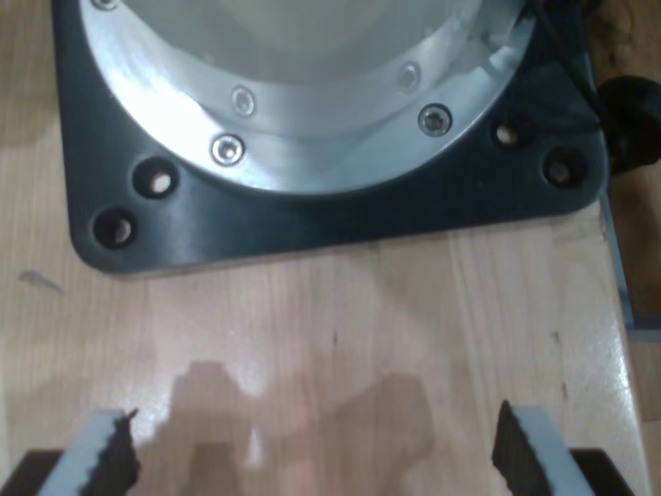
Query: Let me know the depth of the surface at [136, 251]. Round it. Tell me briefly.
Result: 17 cm from the camera.
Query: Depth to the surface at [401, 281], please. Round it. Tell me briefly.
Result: It's roughly 17 cm from the lens.
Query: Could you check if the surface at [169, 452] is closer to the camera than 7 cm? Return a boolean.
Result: False
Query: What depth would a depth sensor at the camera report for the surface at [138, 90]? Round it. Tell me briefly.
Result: About 16 cm from the camera.
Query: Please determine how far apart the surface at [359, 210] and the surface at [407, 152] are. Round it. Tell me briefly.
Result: approx 2 cm
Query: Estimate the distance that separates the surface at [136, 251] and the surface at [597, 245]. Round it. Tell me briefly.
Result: Close to 12 cm.
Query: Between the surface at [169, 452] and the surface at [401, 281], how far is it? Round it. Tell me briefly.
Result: Just about 8 cm.
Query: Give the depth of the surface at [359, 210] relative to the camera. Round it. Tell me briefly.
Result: Maybe 17 cm.
